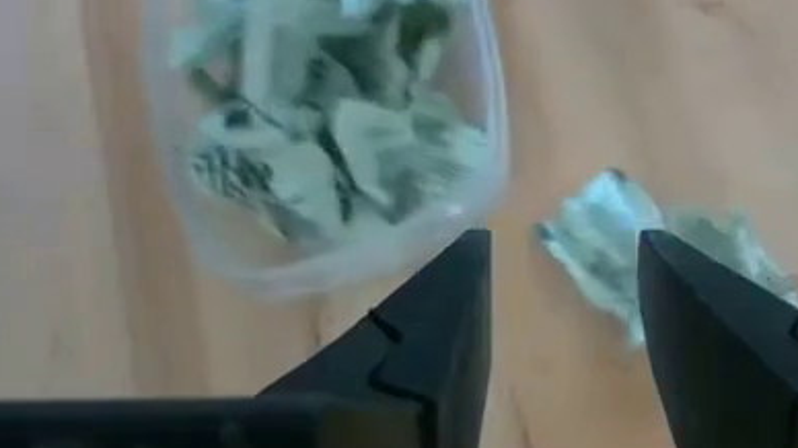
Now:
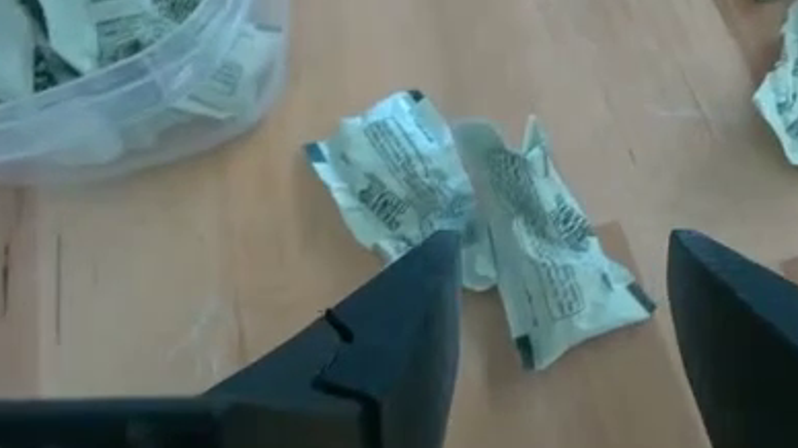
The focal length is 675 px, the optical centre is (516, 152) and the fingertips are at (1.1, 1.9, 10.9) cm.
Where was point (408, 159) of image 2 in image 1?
[625, 234]
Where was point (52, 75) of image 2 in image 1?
[348, 200]
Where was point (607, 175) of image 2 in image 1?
[794, 233]
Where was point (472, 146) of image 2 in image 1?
[682, 224]
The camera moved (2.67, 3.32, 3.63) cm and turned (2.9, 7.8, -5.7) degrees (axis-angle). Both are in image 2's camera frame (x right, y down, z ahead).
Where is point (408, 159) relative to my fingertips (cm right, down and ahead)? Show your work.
Match in image 1: (625, 234)
Lens distortion: small
With the camera's turn undone = (625, 234) rotated by (-2.9, -7.8, 5.7) degrees = (522, 274)
Parallax in y = 274 - 159 = 115 px
Pixels from centre = 274 - 152 = 122 px
Depth = (focal length · move down - pixels from centre · move ahead) / parallax = (675 · 3.32 - 122 · 3.63) / 115 = (2241 - 442.86) / 115 = 1798.14 / 115 = 15.6 cm
Right of the camera = (x - centre x) · depth / focal length = (408 - 516) · 15.6 / 675 = -2.5 cm
Down from the camera = (y - centre y) · depth / focal length = (159 - 152) · 15.6 / 675 = 0.2 cm
From the fingertips = (right, down, depth) - fingertips = (-2.5, 0.2, 15.6) - (1.1, 1.9, 10.9) = (-3.6, -1.7, 4.7) cm
Would closing now pinch that exact spot? no
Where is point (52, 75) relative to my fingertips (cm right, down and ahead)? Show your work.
Match in image 1: (348, 200)
Lens distortion: small
With the camera's turn undone = (348, 200) rotated by (-2.9, -7.8, 5.7) degrees = (240, 215)
Parallax in x = 240 - 52 = 188 px
Pixels from centre = 240 - 516 = -276 px
Depth = (focal length · move right - pixels from centre · move ahead) / parallax = (675 · 2.67 - (-276) · 3.63) / 188 = (1802.25 - (-1001.88)) / 188 = 2804.13 / 188 = 14.9 cm
Right of the camera ≈ -10.4 cm
Down from the camera ≈ -1.7 cm
From the fingertips = (right, down, depth) - fingertips = (-10.4, -1.7, 14.9) - (1.1, 1.9, 10.9) = (-11.5, -3.6, 4.0) cm
Would closing now pinch that exact spot? no
